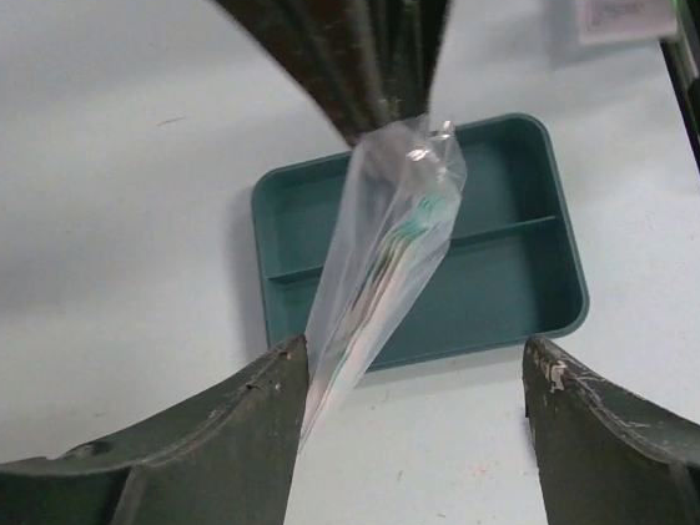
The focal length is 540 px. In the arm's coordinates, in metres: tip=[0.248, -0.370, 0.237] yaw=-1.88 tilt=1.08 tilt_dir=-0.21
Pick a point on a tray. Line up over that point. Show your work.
Tray: at (505, 293)
Spot straight below the gripper: (475, 375)
Error right in the picture ≈ 0.022 m
Error up in the picture ≈ 0.056 m
Picture right, in the arm's axes = (cos(yaw), sin(yaw)) = (cos(-1.88), sin(-1.88)) = (-0.304, -0.953)
Picture up, in the arm's axes = (-sin(yaw), cos(yaw)) = (0.953, -0.304)
Move = error right · picture right + error up · picture up = 0.022 · (-0.304, -0.953) + 0.056 · (0.953, -0.304) = (0.047, -0.038) m
Target = tip + move = (0.248, -0.370) + (0.047, -0.038) = (0.295, -0.408) m
Distance to move = √(0.047² + (-0.038)²) = 0.060 m
Lined up before moving (within 0.02 m)? 0.060 ≥ 0.02, so no
